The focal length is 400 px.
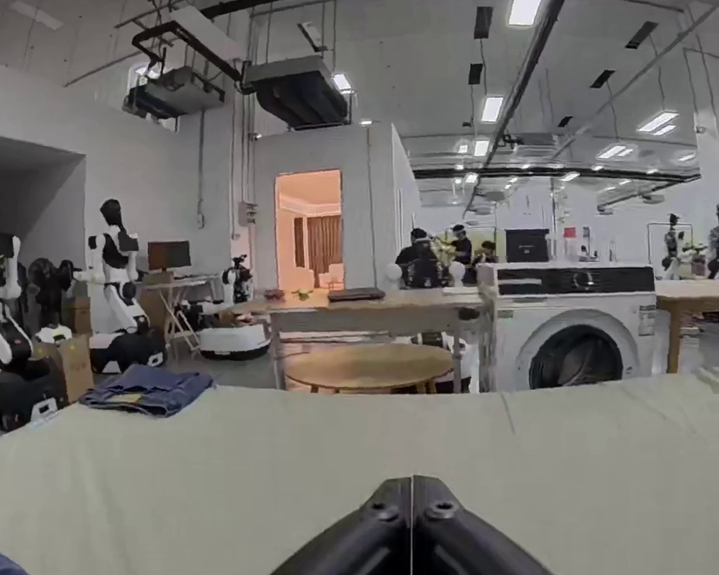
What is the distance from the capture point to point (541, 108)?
7.875 meters

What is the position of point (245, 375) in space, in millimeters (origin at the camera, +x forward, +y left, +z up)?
(3249, 958, -722)

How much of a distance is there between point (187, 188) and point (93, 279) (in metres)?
3.212

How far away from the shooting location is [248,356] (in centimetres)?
385.7

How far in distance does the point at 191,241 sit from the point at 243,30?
3417 mm

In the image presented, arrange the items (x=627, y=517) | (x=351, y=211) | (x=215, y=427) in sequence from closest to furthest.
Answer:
(x=627, y=517)
(x=215, y=427)
(x=351, y=211)

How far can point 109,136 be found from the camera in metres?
4.390

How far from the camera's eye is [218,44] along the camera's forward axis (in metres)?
3.875

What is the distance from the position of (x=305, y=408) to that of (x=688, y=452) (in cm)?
73.6

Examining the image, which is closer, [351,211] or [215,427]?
[215,427]

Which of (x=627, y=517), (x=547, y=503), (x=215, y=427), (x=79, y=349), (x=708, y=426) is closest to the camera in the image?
(x=627, y=517)

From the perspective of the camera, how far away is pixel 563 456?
0.519 metres

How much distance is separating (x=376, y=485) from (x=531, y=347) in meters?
0.906

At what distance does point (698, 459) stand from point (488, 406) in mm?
434

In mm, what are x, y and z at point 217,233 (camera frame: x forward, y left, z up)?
(5919, 2170, 822)

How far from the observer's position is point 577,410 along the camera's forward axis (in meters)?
0.697

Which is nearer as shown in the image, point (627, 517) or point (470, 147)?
point (627, 517)

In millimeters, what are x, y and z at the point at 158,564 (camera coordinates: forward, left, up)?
(329, 221, -286)

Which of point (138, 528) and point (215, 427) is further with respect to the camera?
point (215, 427)

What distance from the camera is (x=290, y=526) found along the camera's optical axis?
1.364 ft

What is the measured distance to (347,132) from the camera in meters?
6.274

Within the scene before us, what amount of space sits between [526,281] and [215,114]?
19.931 feet

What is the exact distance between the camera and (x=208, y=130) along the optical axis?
19.278ft
